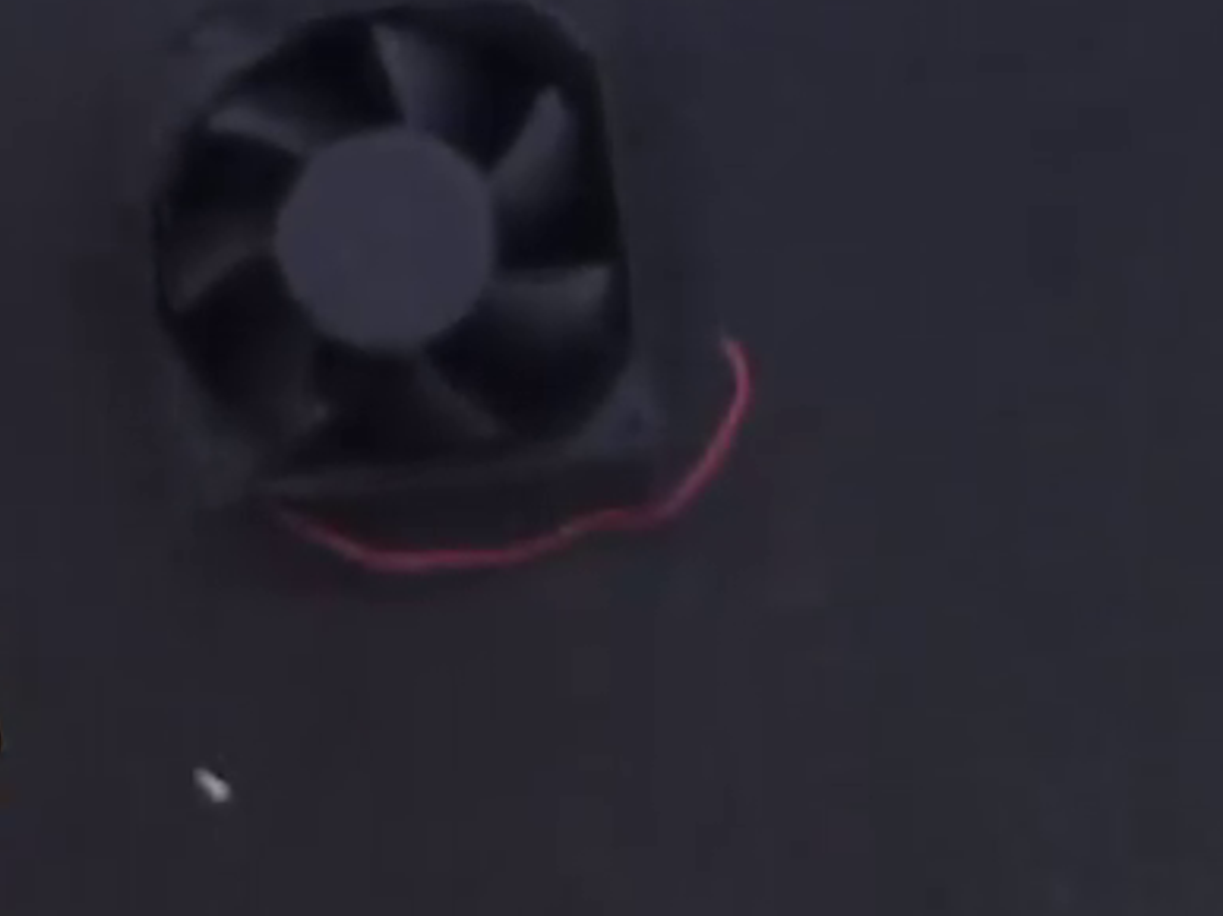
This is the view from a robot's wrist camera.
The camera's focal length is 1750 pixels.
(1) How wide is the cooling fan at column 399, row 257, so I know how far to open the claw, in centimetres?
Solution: Approximately 9.1 cm.
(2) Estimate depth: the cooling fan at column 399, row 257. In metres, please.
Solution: 0.329 m.
